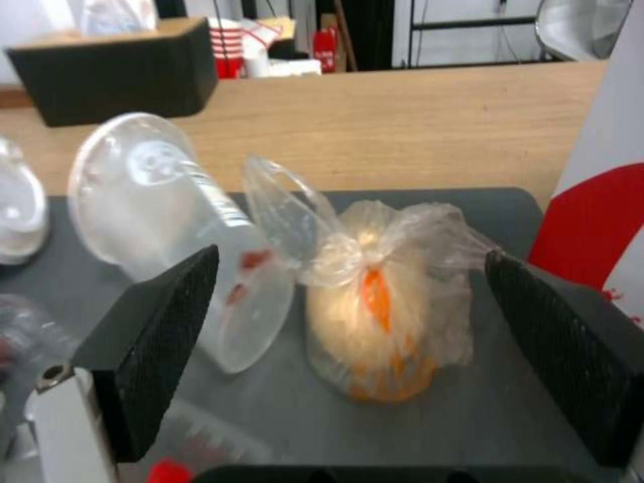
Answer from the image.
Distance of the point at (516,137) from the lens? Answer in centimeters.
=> Approximately 35.6 cm.
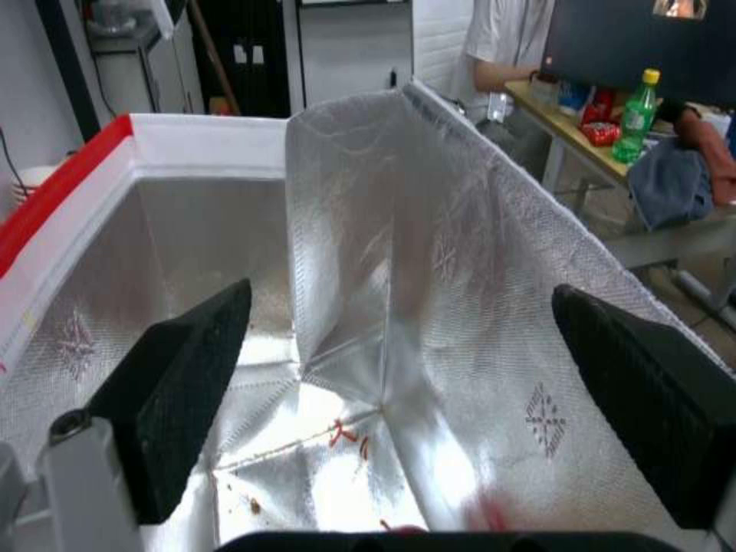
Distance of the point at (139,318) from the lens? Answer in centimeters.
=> Approximately 24.3 cm.
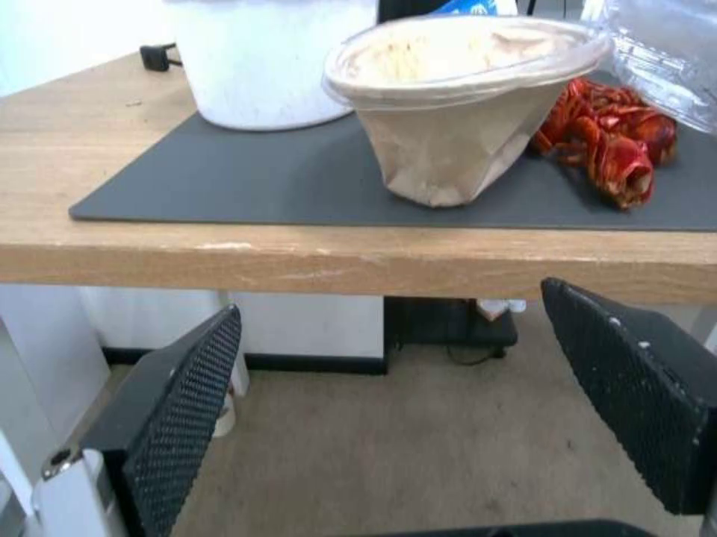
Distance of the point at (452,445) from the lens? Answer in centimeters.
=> Approximately 98.3 cm.
